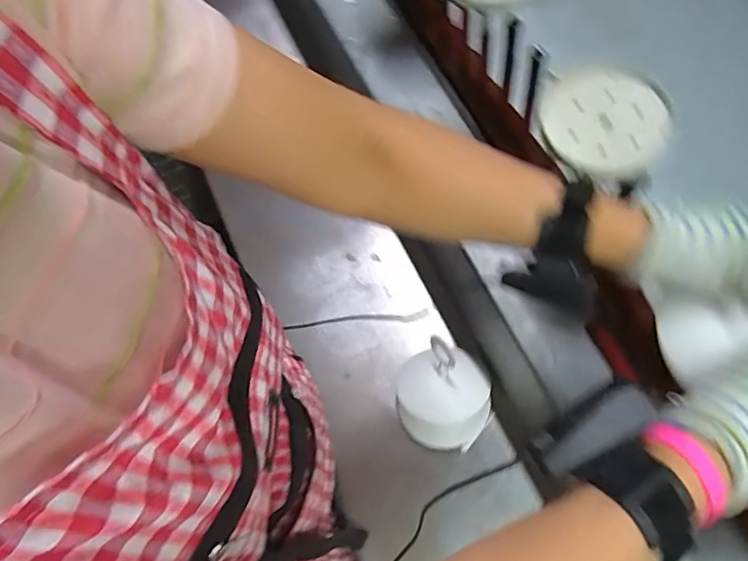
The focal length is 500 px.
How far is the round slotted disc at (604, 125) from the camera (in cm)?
43.2
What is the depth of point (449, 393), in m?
0.62
